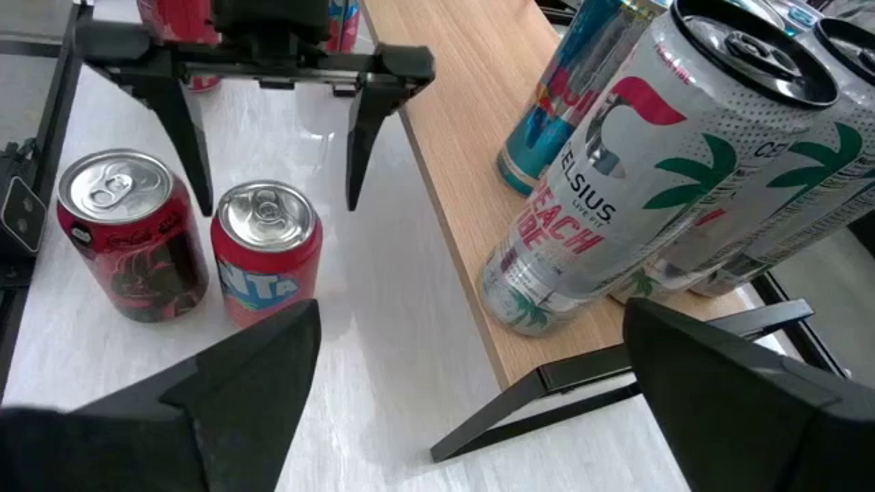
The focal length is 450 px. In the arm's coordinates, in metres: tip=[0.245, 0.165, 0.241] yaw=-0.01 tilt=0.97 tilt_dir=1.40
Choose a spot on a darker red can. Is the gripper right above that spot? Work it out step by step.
Darker red can: at (130, 235)
Where the gripper would land: (374, 462)
Offset right in the picture ≈ -0.152 m
Offset up in the picture ≈ 0.091 m
Picture right, in the arm's axes = (cos(yaw), sin(yaw)) = (cos(-0.01), sin(-0.01)) = (1.000, -0.010)
Picture up, in the arm's axes = (-sin(yaw), cos(yaw)) = (0.010, 1.000)
Move = offset right * picture right + offset up * picture up = -0.152 * (1.000, -0.010) + 0.091 * (0.010, 1.000) = (-0.151, 0.093) m
New position = tip + move = (0.245, 0.165) + (-0.151, 0.093) = (0.094, 0.258) m
Distance to move = sqrt((-0.151)^2 + 0.093^2) = 0.177 m
Lined up (within 0.02 m)? 0.177 >= 0.02, so no
